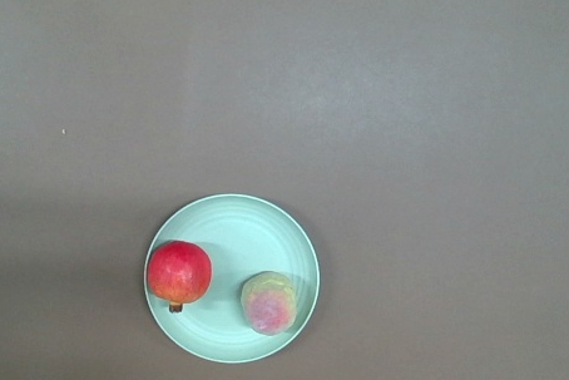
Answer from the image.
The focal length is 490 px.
Prompt: Suppose the mottled pink-and-green fruit at <268, 294> gets carried past the red fruit at <178, 266> to its far side. Would it go right or left across the image?
Response: left

Prompt: Placing cropped thumbnails of the red fruit at <178, 266> and the mottled pink-and-green fruit at <268, 294> side by side in their original left-to-right order, which would be at the left end, the red fruit at <178, 266> or the mottled pink-and-green fruit at <268, 294>?
Response: the red fruit

